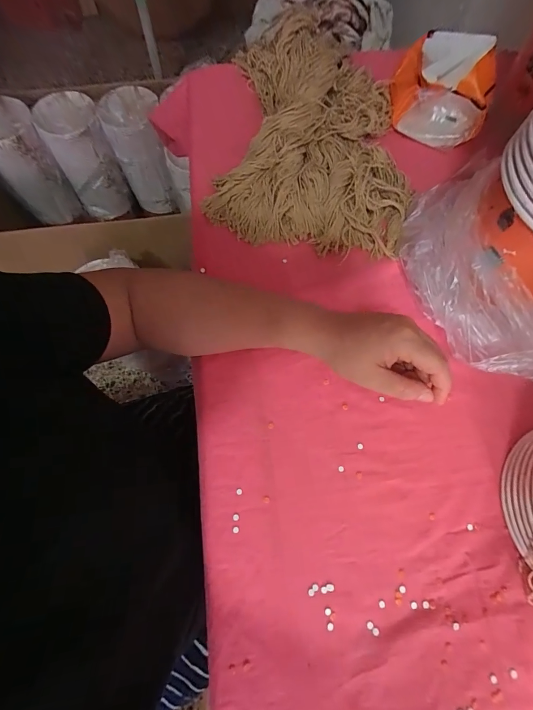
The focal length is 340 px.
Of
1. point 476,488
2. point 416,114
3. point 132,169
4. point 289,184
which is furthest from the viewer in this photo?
point 132,169

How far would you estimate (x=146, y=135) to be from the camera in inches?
35.15

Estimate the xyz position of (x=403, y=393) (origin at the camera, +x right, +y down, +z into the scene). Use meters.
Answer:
(0.117, 0.033, 0.288)

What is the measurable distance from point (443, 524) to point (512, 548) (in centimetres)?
6.0

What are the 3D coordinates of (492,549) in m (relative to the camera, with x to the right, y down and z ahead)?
(0.202, 0.174, 0.302)

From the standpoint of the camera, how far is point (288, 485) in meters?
0.32

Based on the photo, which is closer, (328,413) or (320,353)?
(320,353)

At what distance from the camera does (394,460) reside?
0.33 m

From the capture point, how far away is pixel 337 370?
30.1 cm

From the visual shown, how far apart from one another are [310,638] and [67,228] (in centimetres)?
87.5

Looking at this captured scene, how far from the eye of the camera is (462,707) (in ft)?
0.88

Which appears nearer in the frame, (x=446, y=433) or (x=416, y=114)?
(x=446, y=433)

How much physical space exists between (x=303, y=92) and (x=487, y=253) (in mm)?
301

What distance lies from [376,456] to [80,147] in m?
1.09

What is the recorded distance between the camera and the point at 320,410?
1.139ft

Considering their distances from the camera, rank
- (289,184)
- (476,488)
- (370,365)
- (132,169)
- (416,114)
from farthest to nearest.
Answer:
(132,169)
(416,114)
(289,184)
(476,488)
(370,365)

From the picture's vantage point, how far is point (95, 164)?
0.99m

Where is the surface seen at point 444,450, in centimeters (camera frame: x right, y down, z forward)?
(17.6, 9.4, 33.4)

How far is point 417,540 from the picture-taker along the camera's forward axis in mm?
306

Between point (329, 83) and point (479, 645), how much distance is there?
2.029ft

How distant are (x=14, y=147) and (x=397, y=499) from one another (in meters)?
1.20

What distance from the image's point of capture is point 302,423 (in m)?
0.34

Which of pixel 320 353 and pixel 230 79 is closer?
pixel 320 353
